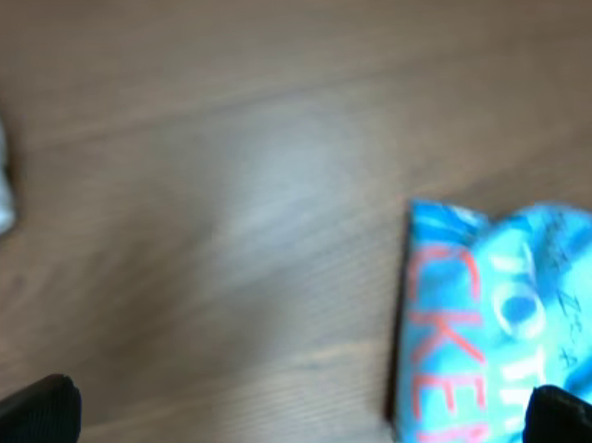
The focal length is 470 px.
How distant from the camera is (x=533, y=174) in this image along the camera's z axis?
0.410m

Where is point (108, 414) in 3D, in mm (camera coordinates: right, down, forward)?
(-142, 147, 352)

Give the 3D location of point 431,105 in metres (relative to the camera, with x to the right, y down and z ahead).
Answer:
(0.116, -0.099, 0.400)

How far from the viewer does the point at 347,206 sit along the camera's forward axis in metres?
0.386

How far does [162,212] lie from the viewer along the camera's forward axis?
36.5cm

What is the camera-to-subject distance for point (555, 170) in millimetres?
413

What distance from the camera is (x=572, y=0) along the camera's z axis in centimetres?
42.4

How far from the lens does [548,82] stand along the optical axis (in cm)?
41.6

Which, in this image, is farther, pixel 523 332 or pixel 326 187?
pixel 326 187

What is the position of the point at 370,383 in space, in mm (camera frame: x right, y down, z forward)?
(62, 134, 381)

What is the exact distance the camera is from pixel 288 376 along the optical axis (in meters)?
0.372

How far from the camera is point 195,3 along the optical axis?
0.376 meters

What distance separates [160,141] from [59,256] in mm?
115

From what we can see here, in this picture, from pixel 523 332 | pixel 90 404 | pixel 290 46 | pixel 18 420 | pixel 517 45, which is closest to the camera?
pixel 18 420

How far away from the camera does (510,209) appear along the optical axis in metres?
0.406

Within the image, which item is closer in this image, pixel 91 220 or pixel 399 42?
pixel 91 220

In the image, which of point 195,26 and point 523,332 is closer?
point 523,332

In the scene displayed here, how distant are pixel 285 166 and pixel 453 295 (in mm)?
163

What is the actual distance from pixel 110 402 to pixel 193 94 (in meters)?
0.246

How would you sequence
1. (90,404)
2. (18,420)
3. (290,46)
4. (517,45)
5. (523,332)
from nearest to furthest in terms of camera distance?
(18,420)
(523,332)
(90,404)
(290,46)
(517,45)

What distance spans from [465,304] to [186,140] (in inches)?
9.67

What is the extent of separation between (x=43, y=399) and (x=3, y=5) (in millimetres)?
378

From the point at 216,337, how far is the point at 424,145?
0.233 meters
